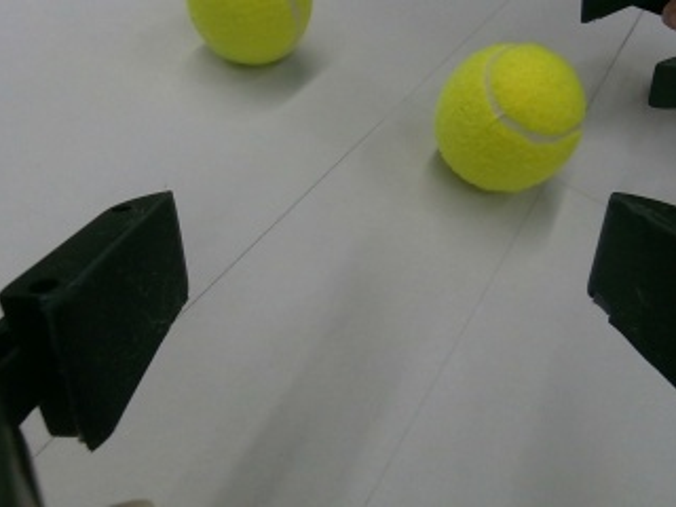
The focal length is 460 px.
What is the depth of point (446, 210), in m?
0.223
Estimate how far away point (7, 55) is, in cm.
23.8
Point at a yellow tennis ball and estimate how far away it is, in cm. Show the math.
Pixel: (252, 30)
Endpoints: (199, 32), (303, 32)
Size in pixels = 303 - 199 = 104 px
Actual size ≈ 5.3 cm
Distance = focal length · actual size / size in pixels = 460 · 5.3 / 104 = 23.4 cm
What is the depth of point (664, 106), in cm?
21.5
